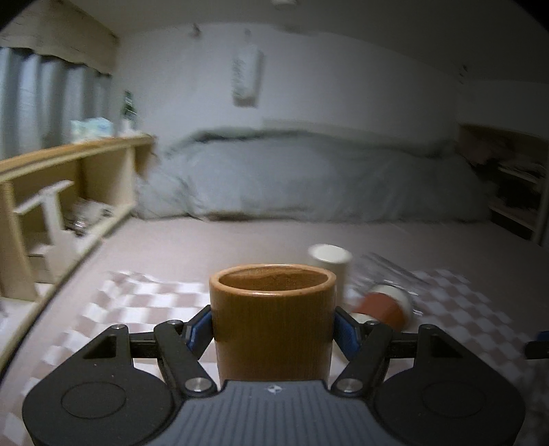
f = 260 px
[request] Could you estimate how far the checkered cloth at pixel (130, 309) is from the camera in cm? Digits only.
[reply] 34.5
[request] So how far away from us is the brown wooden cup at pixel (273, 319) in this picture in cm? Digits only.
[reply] 10.0
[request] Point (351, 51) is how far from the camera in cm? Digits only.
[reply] 105.6
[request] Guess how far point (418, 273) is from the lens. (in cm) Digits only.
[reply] 49.8
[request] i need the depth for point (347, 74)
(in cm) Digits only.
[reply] 111.5
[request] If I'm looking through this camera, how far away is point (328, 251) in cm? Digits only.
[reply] 34.5
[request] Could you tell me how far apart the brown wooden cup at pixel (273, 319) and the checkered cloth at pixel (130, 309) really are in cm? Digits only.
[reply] 33.7
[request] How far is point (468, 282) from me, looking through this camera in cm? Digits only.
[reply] 46.5
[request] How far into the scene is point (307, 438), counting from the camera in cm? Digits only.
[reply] 4.3
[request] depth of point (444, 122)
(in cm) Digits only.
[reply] 127.8
